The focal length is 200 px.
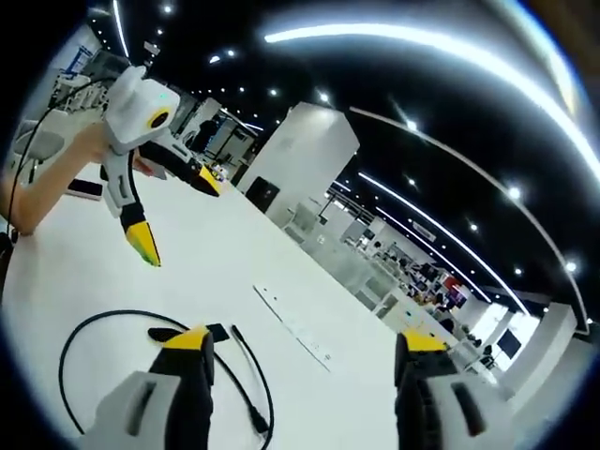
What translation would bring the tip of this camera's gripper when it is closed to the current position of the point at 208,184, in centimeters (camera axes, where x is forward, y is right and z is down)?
(12.2, -14.3, -13.2)

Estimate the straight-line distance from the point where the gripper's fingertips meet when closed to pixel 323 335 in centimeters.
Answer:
41.6

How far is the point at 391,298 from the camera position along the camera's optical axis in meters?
2.077

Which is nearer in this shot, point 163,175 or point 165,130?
point 165,130

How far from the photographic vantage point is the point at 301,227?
2.790m

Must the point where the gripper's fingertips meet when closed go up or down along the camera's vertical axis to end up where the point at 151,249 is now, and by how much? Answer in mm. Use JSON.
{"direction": "up", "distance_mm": 45}

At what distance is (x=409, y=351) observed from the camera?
7.4 cm

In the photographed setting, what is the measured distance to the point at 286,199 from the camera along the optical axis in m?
3.102

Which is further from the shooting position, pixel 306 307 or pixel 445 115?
pixel 445 115

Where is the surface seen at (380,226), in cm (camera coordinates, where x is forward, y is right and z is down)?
(505.3, 211.8, -32.9)

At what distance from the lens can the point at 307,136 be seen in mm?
2966

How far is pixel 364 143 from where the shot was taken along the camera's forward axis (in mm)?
3828

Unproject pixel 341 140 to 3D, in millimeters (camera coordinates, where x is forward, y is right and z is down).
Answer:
(3187, 715, -1771)

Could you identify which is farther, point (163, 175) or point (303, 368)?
point (163, 175)

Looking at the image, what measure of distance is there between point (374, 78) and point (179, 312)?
10.354ft

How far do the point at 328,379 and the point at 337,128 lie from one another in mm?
3472

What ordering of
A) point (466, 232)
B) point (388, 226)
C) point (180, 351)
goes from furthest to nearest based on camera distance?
point (388, 226) > point (466, 232) > point (180, 351)

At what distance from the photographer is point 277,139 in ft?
10.302

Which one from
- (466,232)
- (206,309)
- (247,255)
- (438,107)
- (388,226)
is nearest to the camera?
(206,309)

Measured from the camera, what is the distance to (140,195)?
1.471ft

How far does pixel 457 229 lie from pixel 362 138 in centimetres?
327.3

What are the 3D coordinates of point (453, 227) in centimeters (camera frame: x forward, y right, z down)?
(395.7, 386.5, -28.7)

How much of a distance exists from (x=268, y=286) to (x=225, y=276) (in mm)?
139

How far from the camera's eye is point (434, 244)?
449.1cm

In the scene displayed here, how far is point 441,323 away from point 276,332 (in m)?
3.661

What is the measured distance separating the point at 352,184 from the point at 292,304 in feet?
16.648

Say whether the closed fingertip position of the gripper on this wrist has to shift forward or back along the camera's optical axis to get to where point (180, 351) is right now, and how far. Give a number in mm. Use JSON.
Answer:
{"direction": "back", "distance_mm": 56}
